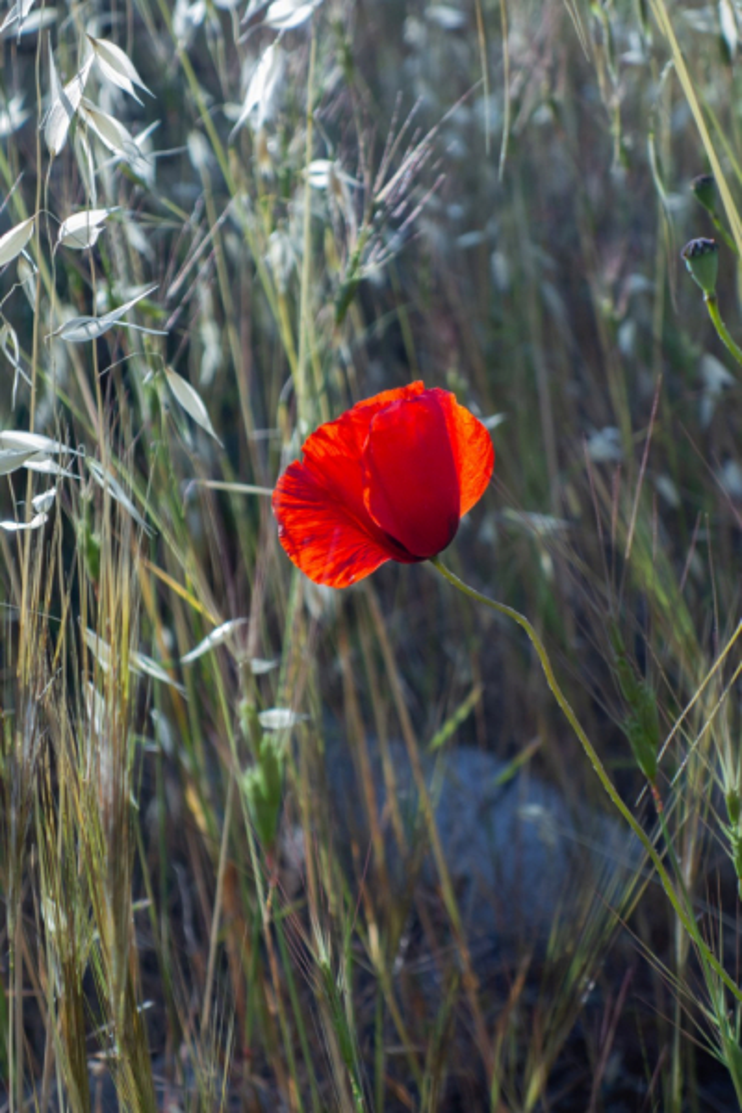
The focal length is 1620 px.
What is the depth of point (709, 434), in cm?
84.5
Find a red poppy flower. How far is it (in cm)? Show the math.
Position in the image: (383, 485)
Edges: (286, 551), (475, 418)
Span in pixels = sqrt((475 - 286)^2 + (551 - 418)^2) = 231 px
Physical span ≈ 5.6 cm
Distance from the camera = focal length * physical span / span in pixels = 1620 * 5.6 / 231 = 39.3 cm
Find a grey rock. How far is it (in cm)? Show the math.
Position in the image: (490, 843)
Edges: (327, 776), (624, 895)
Span in pixels = sqrt((624 - 327)^2 + (895 - 776)^2) = 320 px
Physical span ≈ 14.6 cm
Distance from the camera = focal length * physical span / span in pixels = 1620 * 14.6 / 320 = 73.9 cm
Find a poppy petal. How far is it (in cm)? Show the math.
Position in the image: (336, 499)
Edges: (319, 583), (353, 407)
Span in pixels = sqrt((353 - 319)^2 + (583 - 407)^2) = 179 px
Physical span ≈ 4.4 cm
Distance from the camera = focal length * physical span / span in pixels = 1620 * 4.4 / 179 = 39.8 cm
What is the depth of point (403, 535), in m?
0.392
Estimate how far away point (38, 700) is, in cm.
40.3
